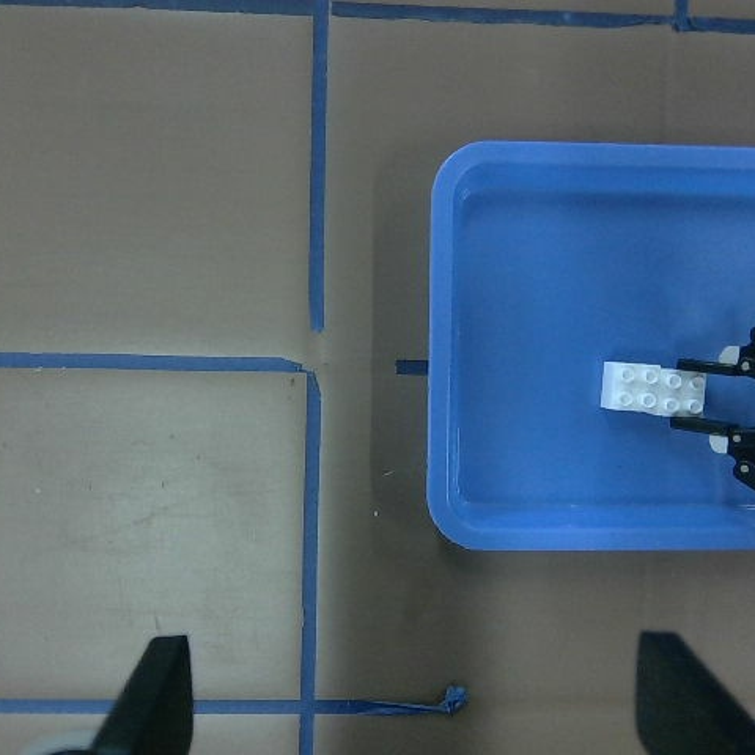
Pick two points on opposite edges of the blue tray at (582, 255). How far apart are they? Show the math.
Physical size ≈ 25.6 cm
Edge pixels: (644, 147), (644, 548)
Size in pixels = 548 − 147 = 401 px
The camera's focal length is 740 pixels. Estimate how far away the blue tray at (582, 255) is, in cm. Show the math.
Distance from the camera = focal length × physical size ÷ size in pixels = 740 × 25.6 ÷ 401 = 47.2 cm
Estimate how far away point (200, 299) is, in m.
0.487
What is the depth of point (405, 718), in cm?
51.8
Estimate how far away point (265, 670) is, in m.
0.512
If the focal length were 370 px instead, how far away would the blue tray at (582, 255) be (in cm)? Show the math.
Distance from the camera = focal length × physical size ÷ size in pixels = 370 × 25.6 ÷ 401 = 23.6 cm
